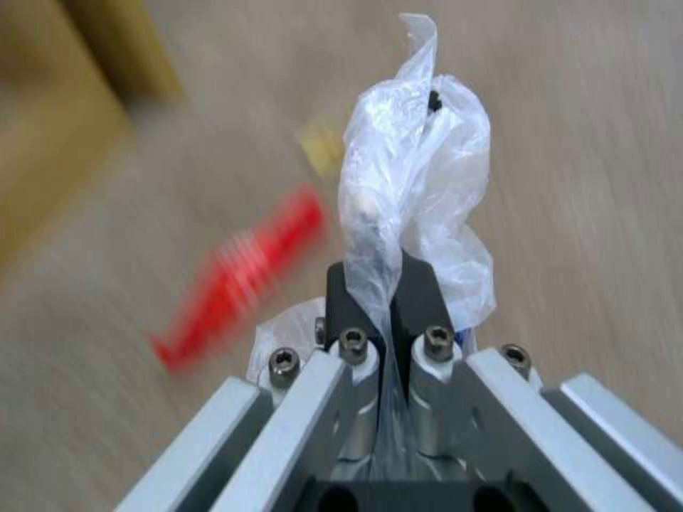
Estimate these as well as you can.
(1) How much farther into the scene does the spot at pixel <173, 215> lie than the spot at pixel <216, 283>?
Solution: about 4.5 inches
(2) Which sits further from the lens, the spot at pixel <578, 338> or the spot at pixel <207, 57>?
Solution: the spot at pixel <207, 57>
(3) Is the spot at pixel <53, 318> less than 14 inches away from where the picture was taken?
Solution: no
(4) Find the distance between the spot at pixel <207, 57> and the spot at pixel <173, 215>.
Solution: about 15.8 inches
(5) Could you check if the spot at pixel <282, 167> is closer to the camera than 9.6 inches?
Solution: no
(6) Report the depth value at the spot at pixel <288, 168>.
Solution: about 22.1 inches
